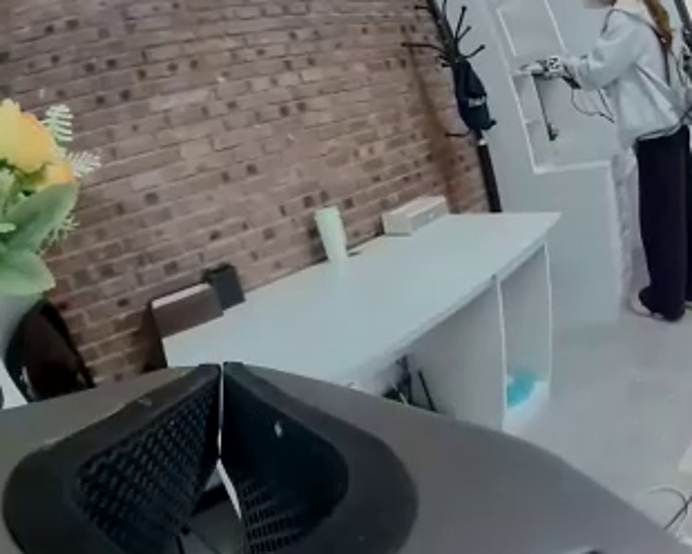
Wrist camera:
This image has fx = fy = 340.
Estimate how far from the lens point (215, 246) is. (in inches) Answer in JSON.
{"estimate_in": 41.1}
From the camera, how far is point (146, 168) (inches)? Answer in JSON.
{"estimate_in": 33.9}
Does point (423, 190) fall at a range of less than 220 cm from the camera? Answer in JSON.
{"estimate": true}
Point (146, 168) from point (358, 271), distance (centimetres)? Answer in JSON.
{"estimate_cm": 74.7}
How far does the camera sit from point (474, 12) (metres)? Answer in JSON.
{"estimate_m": 1.411}
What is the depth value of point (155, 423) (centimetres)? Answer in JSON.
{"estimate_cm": 7.1}
